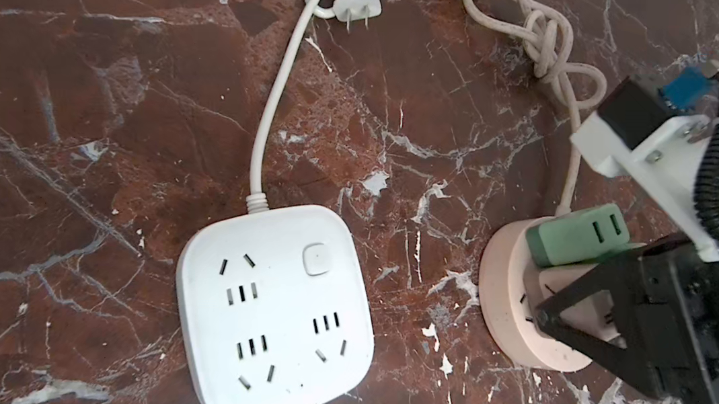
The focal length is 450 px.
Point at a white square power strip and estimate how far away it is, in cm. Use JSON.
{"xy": [277, 328], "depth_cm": 23.3}
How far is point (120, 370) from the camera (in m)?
0.227
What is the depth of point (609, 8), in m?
0.466
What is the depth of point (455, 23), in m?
0.370
